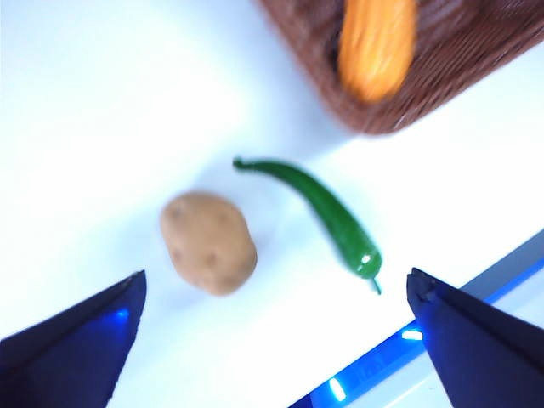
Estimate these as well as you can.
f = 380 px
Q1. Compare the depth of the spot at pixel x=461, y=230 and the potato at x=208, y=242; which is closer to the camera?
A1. The potato at x=208, y=242

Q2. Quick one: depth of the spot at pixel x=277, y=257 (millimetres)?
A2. 352 millimetres

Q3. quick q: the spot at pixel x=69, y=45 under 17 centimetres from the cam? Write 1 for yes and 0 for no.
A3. 0

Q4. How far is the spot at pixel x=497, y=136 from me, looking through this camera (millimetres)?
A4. 379 millimetres

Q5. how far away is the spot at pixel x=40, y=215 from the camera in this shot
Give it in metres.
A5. 0.351 metres

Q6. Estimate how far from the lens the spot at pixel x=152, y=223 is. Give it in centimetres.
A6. 35.3 centimetres

